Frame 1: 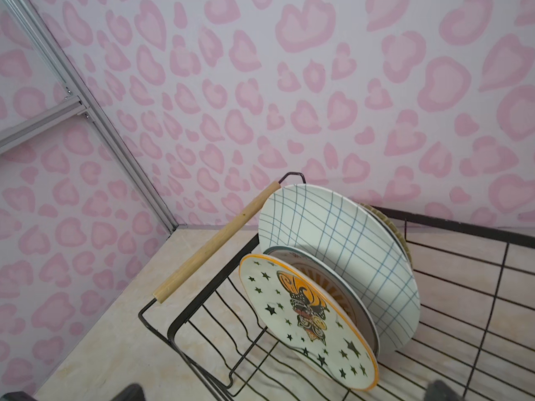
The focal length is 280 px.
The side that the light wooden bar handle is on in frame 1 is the left.
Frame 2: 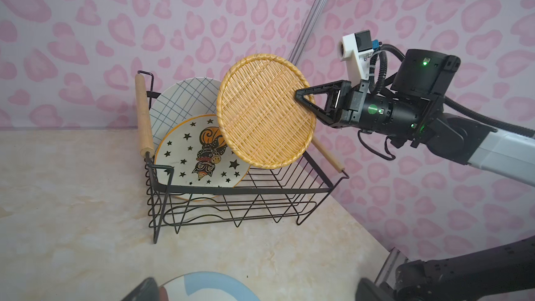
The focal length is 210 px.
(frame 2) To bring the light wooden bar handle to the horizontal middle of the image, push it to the right.
